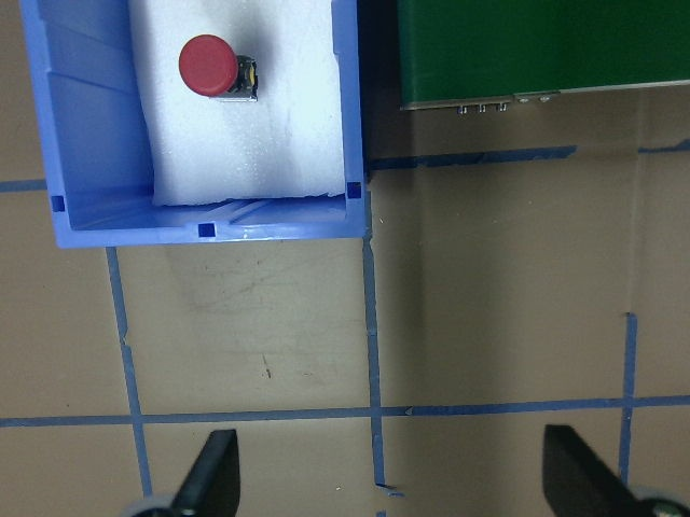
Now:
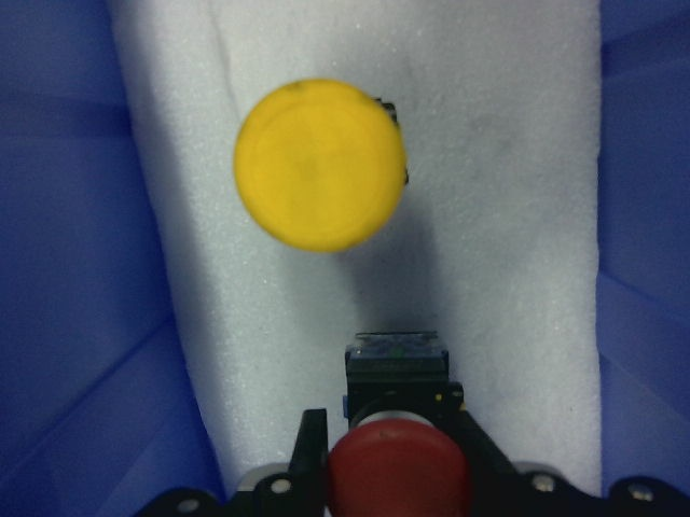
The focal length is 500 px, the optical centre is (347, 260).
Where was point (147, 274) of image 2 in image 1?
[119, 18]
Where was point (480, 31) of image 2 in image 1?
out of view
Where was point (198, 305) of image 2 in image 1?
[144, 43]
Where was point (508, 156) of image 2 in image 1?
out of view
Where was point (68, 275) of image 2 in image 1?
out of view
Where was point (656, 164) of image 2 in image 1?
out of view
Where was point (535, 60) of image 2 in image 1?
out of view
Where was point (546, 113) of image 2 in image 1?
out of view
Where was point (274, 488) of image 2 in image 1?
on the gripper
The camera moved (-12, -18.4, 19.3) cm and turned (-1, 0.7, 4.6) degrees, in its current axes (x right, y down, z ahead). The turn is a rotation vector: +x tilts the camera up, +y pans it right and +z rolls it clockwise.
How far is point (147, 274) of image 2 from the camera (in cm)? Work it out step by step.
In image 1: (119, 18)
Lens distortion: small
With the camera's turn undone = (119, 18) rotated by (1, -0.7, -4.6) degrees = (90, 25)
Shift in y = 25 - 274 = -249 px
Pixels from centre = 25 - 260 = -235 px
Depth = (focal length × move down - pixels from centre × move ahead) / shift = (500 × (-18.4) - (-235) × 19.3) / (-249) = (-9200 - (-4535.5)) / (-249) = -4664.5 / (-249) = 18.7 cm
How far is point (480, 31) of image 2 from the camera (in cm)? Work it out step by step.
In image 1: out of view, so can't triangulate
Depth ≈ 17.6 cm
